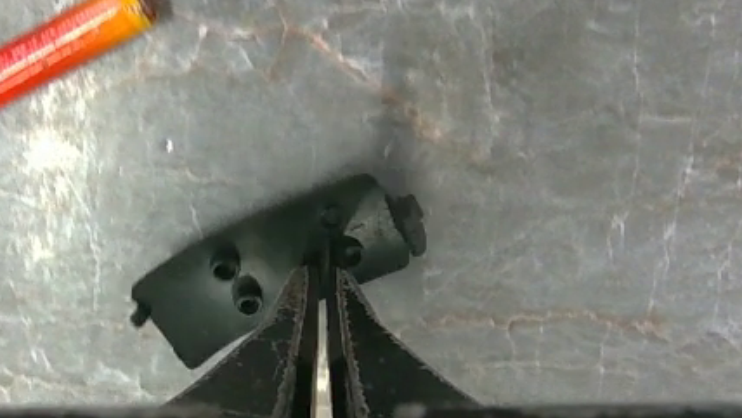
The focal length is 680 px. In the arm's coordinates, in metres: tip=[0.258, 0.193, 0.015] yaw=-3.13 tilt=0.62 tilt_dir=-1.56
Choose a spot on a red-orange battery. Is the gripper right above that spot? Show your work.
Red-orange battery: pixel (115, 14)
Spot straight below the gripper: (319, 277)
Offset right in the image ≈ -0.038 m
Offset up in the image ≈ 0.058 m
Image right, in the arm's axes = (cos(yaw), sin(yaw)) = (cos(-3.13), sin(-3.13)) = (-1.000, -0.012)
Image up, in the arm's axes = (-sin(yaw), cos(yaw)) = (0.012, -1.000)
Move = offset right × image right + offset up × image up = -0.038 × (-1.000, -0.012) + 0.058 × (0.012, -1.000) = (0.039, -0.058) m
Target = tip + move = (0.258, 0.193) + (0.039, -0.058) = (0.297, 0.135) m
Distance to move = √(0.039² + (-0.058)²) = 0.070 m
Lined up (within 0.02 m)? 0.070 ≥ 0.02, so no
